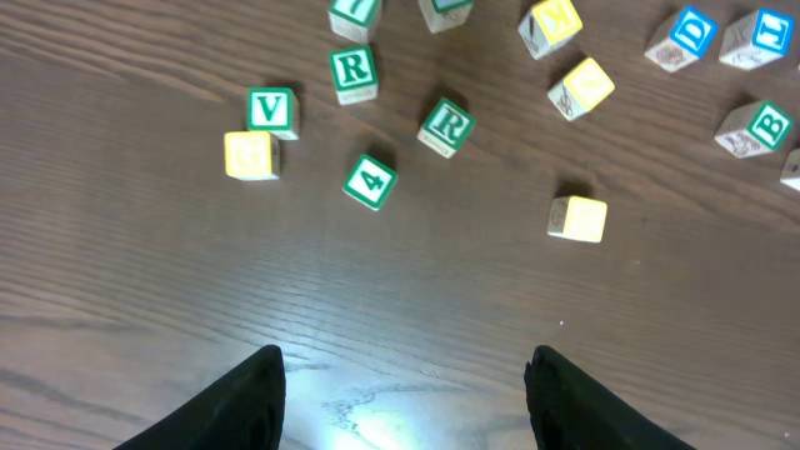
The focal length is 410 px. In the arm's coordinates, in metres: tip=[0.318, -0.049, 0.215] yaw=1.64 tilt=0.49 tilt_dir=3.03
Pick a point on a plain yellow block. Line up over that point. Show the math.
Plain yellow block: pixel (579, 213)
Spot straight below the gripper: (373, 276)
Gap right in the image ≈ 0.150 m
Gap up in the image ≈ 0.050 m
Image right, in the arm's axes = (cos(yaw), sin(yaw)) = (cos(1.64), sin(1.64)) = (-0.069, 0.998)
Image up, in the arm's axes = (-sin(yaw), cos(yaw)) = (-0.998, -0.069)
Move = gap right · image right + gap up · image up = 0.150 · (-0.069, 0.998) + 0.050 · (-0.998, -0.069) = (-0.060, 0.146) m
New position = tip + move = (0.318, -0.049) + (-0.060, 0.146) = (0.258, 0.097) m
Distance to move = √((-0.060)² + 0.146²) = 0.158 m
Lined up already (within 0.02 m)? 0.158 ≥ 0.02, so no
